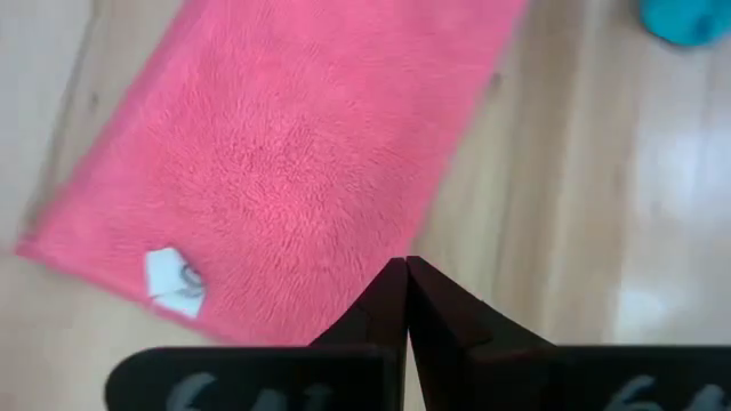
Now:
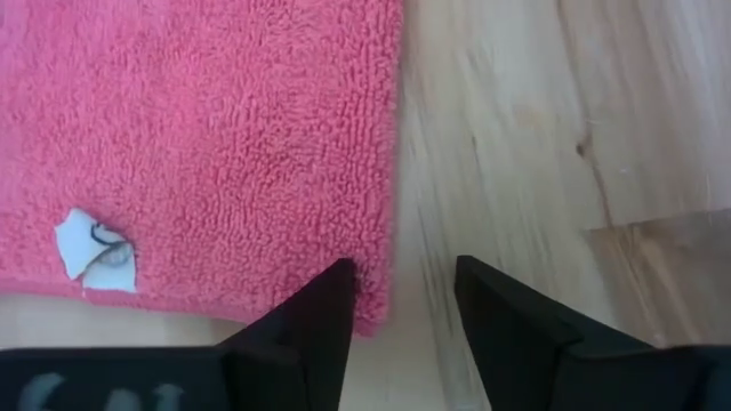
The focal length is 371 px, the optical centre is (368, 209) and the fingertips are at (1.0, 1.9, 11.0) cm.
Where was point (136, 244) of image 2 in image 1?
[208, 289]
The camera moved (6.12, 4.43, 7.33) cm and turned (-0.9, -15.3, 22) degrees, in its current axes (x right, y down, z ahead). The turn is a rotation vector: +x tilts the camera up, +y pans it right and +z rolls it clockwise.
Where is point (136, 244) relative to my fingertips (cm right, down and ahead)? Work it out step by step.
Same point in image 1: (208, 289)
Lens distortion: small
Without the rotation = (208, 289) rotated by (0.9, 15.3, -22) degrees = (351, 311)
Disparity in x = 351 - 136 = 215 px
Pixels from centre = 351 - 368 = -17 px
Depth = (focal length * move right - pixels from centre * move ahead) / disparity = (371 * 6.12 - (-17) * 7.33) / 215 = (2270.52 - (-124.61)) / 215 = 2395.13 / 215 = 11.1 cm
Right of the camera = (x - centre x) * depth / focal length = (136 - 368) * 11.1 / 371 = -6.9 cm
Down from the camera = (y - centre y) * depth / focal length = (244 - 209) * 11.1 / 371 = 1.0 cm
Offset = (right, down, depth) - fingertips = (-6.9, 1.0, 11.1) - (1.0, 1.9, 11.0) = (-7.9, -0.9, 0.1) cm
Between the fingers? no
